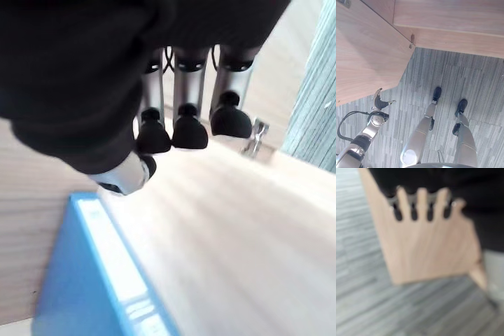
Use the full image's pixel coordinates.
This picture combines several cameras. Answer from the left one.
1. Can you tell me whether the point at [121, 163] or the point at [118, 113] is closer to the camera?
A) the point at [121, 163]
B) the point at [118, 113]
B
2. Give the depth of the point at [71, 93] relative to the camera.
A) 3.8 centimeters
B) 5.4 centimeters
B
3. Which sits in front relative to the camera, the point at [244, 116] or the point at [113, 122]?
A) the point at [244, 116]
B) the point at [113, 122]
B
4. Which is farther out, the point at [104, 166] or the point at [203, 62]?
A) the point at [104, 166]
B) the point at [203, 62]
B
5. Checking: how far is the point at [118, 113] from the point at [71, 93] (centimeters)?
1.5 centimeters.
